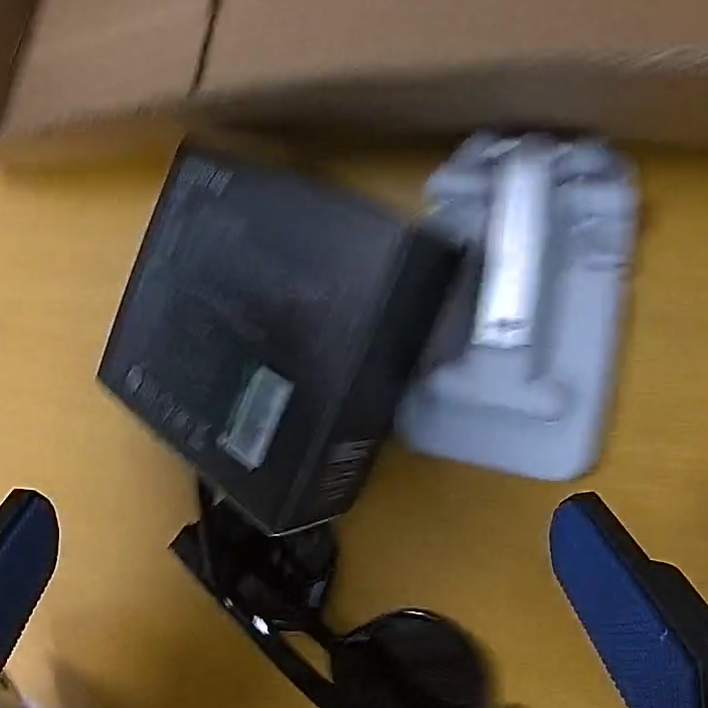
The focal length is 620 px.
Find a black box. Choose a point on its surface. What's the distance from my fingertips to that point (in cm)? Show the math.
Where the fingertips would meet: at (313, 484), depth: about 12.9 cm
Black box: at (281, 307), depth: about 17.3 cm
Ahead = object depth - fingertip depth = 17.3 - 12.9 = 4.4 cm
Right of the fingertips: about -0.9 cm
Down from the fingertips: about -3.8 cm
Straight-line distance = sqrt(ahead^2 + right^2 + down^2) = sqrt(4.4^2 + (-0.9)^2 + (-3.8)^2) = 5.9 cm
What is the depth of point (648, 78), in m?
0.116
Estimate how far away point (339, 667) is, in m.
0.190
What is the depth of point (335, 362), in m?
0.162
